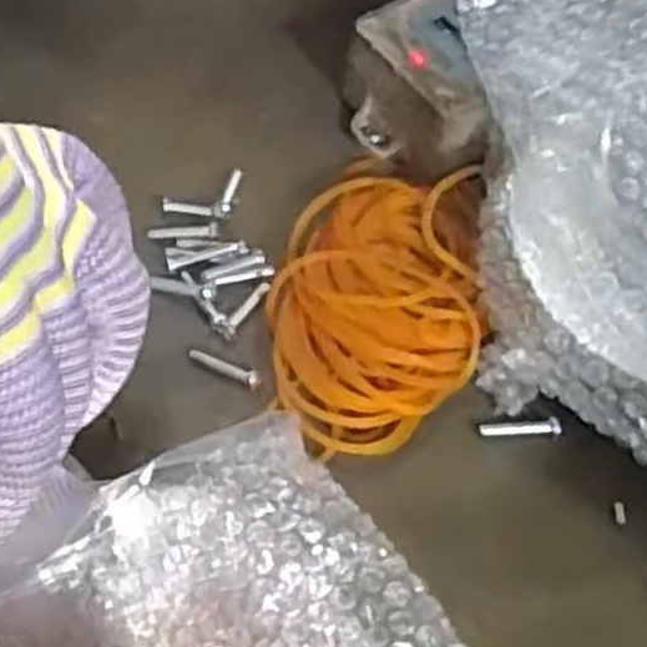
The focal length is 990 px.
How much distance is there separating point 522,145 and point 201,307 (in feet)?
0.339

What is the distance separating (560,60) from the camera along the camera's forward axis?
29.5cm

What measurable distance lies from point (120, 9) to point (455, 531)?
0.797ft

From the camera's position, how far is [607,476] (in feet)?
0.966

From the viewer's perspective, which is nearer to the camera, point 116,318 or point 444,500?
point 116,318

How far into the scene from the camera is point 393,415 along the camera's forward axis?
290 millimetres

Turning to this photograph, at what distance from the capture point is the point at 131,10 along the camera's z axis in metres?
0.394

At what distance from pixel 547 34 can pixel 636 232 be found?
67mm

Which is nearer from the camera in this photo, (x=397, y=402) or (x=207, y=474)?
(x=207, y=474)

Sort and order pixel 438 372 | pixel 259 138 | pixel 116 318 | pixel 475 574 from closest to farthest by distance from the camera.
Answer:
pixel 116 318
pixel 475 574
pixel 438 372
pixel 259 138

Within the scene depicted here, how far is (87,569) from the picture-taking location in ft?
0.769

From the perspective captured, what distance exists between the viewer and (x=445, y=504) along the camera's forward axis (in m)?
0.284

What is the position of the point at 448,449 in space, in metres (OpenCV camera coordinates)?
(0.036, 0.038, 0.295)

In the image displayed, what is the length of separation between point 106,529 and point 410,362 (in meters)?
0.107

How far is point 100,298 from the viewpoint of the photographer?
0.748 ft

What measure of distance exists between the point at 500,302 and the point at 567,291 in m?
0.020

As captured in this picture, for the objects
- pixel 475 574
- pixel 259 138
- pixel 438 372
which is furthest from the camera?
pixel 259 138

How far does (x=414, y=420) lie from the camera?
0.953 ft

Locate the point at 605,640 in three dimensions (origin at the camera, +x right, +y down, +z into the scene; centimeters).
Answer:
(7.4, 8.5, 26.6)

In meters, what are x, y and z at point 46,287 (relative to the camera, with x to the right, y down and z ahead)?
(-0.057, -0.007, 0.202)

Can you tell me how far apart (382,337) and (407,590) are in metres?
0.084

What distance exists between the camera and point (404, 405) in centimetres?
29.1

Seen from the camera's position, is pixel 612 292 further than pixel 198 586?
Yes
